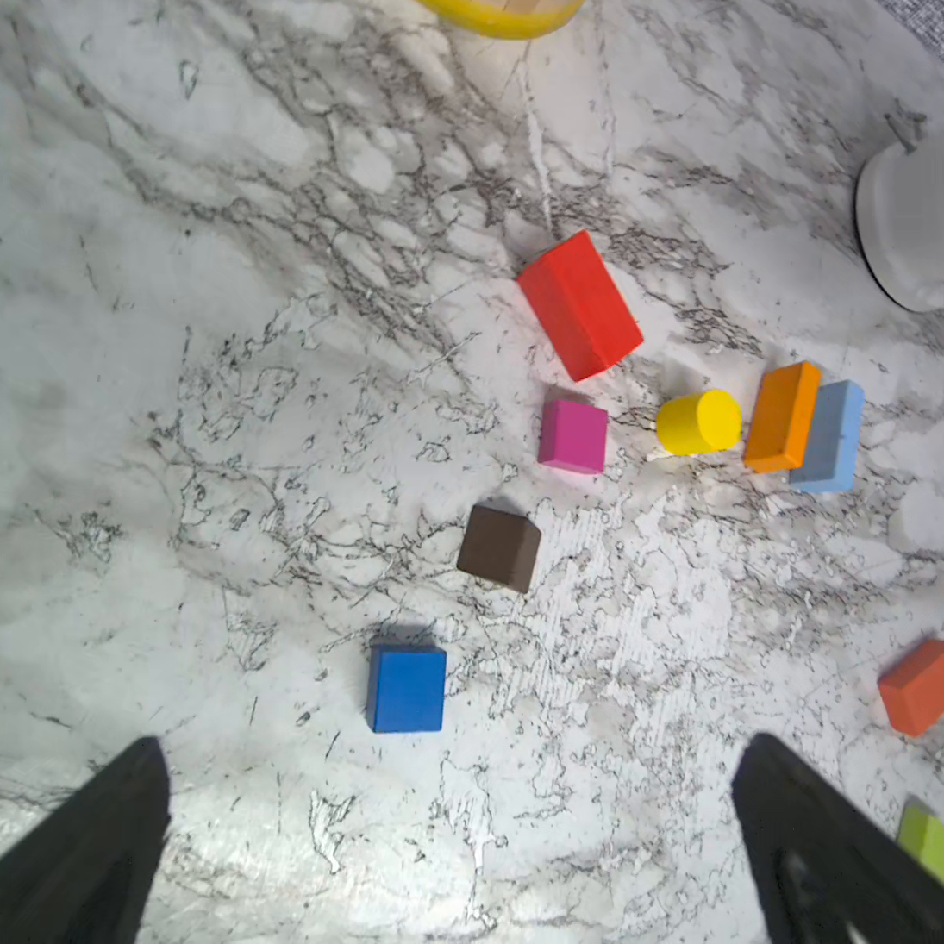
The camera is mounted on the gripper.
> Camera stays still; the small orange block at (922, 687) moves. Right or left to be horizontally centred?
left
> Can you tell me if the brown block at (503, 540) is right or left of the narrow orange block at (784, 407) in this shot?
left
> Is the light-blue brick at (835, 424) down or up from the small orange block at (922, 687) as it appears in the image?
up
> From the camera's view, compared with the brown block at (503, 540), is the light-blue brick at (835, 424) right or left?
right
> Is the narrow orange block at (784, 407) located up or down from the small orange block at (922, 687), as seen in the picture?
up
> Does the brown block at (503, 540) span more than 20 mm in width? Answer yes or no.
yes
> is the small orange block at (922, 687) down or up from the brown block at (503, 540) in the frame
down
